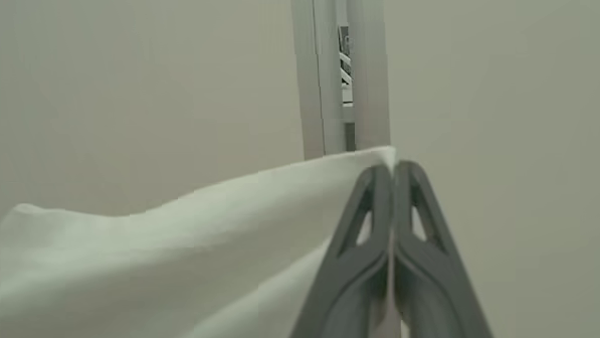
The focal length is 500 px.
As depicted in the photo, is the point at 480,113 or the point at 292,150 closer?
the point at 480,113

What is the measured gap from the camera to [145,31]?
476mm

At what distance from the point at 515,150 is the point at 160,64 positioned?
326 mm

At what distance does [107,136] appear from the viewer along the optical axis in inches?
20.15

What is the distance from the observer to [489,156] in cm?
39.2

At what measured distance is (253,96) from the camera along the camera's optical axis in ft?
1.48

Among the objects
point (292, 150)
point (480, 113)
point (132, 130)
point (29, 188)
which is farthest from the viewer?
point (29, 188)

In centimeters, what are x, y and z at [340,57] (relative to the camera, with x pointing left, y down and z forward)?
(-3.3, -9.2, 40.7)

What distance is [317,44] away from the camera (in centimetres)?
41.2

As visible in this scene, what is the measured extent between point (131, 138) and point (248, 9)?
0.560ft

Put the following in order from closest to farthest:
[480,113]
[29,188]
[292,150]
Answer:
[480,113], [292,150], [29,188]

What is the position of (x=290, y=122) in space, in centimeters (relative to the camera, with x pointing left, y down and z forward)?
(0.8, -4.2, 44.3)

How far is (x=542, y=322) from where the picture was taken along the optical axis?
0.40 metres

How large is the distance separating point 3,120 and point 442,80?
0.44 metres

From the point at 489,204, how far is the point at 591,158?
89 millimetres

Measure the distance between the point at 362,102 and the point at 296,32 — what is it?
0.263ft

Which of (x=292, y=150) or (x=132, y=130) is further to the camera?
(x=132, y=130)

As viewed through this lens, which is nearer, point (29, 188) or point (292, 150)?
point (292, 150)

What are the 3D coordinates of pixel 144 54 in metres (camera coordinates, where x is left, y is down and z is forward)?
(0.142, -0.106, 0.481)

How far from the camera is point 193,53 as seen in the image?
1.523 ft

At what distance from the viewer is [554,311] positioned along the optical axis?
0.39 m

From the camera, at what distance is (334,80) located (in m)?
0.41

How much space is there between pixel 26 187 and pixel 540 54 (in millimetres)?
510
